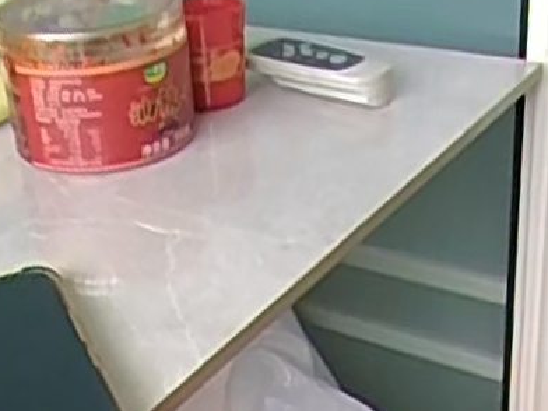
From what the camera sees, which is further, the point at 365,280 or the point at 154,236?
the point at 365,280

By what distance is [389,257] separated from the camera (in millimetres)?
786

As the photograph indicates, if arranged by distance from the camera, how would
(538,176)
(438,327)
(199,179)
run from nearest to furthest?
(199,179), (538,176), (438,327)

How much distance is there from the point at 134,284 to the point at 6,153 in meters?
0.176

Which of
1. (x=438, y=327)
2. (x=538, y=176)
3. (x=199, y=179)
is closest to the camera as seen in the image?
(x=199, y=179)

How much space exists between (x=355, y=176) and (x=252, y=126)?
0.106 m

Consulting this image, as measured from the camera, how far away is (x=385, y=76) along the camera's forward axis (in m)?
0.580

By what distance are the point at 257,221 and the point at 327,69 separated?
6.24 inches

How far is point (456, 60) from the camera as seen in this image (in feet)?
2.259

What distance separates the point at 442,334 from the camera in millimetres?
797

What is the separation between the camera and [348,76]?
0.590m

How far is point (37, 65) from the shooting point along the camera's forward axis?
0.511 meters

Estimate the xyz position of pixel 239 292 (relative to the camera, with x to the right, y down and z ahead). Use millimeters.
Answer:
(-14, 36, 420)

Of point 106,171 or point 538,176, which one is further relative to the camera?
point 538,176

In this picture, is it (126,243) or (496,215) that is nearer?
(126,243)

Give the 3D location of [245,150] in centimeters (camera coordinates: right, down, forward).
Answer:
(-1.6, -3.1, 57.6)

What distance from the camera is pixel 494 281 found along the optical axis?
0.744 m

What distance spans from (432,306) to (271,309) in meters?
0.408

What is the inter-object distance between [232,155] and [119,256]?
0.138 meters

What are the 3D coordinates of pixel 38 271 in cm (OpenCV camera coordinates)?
(-9.7, 2.7, 41.6)

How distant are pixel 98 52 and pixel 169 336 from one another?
19.8 centimetres

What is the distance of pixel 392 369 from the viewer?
83.8 cm

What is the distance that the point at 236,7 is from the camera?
592 millimetres
